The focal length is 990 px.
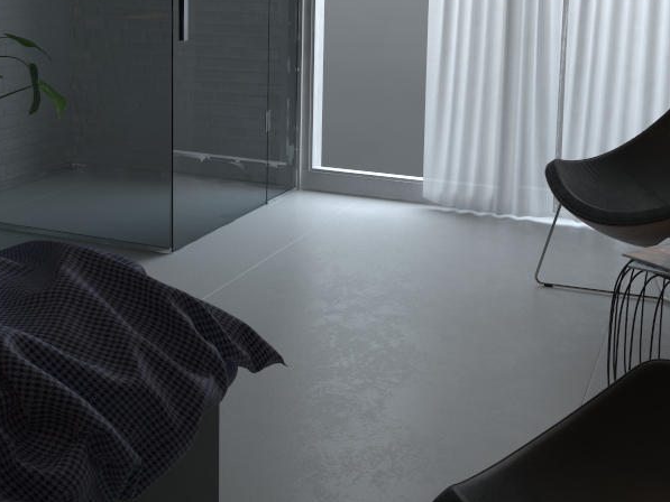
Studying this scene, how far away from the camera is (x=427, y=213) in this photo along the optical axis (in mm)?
4555

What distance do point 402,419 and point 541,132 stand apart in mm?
2095

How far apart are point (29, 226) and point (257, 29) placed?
1277 millimetres

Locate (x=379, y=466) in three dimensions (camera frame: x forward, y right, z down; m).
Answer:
(2.39, 0.10, 0.49)

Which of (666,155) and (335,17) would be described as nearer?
(666,155)

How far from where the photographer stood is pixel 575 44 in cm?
422

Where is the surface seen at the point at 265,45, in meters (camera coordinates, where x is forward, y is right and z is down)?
(4.39, -0.31, -0.92)

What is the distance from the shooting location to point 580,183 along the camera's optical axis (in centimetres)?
351

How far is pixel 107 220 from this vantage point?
3966 millimetres

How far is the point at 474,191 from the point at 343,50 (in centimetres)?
93

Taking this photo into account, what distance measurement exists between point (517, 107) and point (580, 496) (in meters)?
2.95

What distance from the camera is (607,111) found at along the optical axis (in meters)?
4.20

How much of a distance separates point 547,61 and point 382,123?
0.88 meters

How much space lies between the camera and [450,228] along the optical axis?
4.33 m

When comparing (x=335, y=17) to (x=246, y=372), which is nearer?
(x=246, y=372)

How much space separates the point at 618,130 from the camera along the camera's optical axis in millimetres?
4236

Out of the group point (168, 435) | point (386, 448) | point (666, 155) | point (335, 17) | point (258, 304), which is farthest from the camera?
point (335, 17)

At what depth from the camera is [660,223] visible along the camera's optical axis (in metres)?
3.00

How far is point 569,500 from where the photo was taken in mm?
1643

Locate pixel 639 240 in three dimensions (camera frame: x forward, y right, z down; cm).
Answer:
(315, 95, -4)

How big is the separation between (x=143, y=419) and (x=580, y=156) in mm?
3160

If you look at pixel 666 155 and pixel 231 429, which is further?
pixel 666 155

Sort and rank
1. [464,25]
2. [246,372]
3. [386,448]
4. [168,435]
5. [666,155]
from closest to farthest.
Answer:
[168,435] < [386,448] < [246,372] < [666,155] < [464,25]
